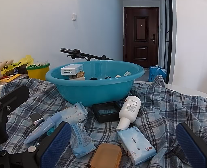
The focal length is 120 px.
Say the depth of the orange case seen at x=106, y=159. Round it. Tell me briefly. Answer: 17cm, roughly.
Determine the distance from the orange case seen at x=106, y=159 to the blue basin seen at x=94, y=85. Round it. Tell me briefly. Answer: Somewhere around 16cm.
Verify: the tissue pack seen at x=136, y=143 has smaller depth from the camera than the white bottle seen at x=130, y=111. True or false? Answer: True
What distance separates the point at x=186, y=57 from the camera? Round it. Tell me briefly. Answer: Looks like 128cm.
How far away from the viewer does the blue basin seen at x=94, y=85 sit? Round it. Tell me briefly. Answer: 28cm or so.
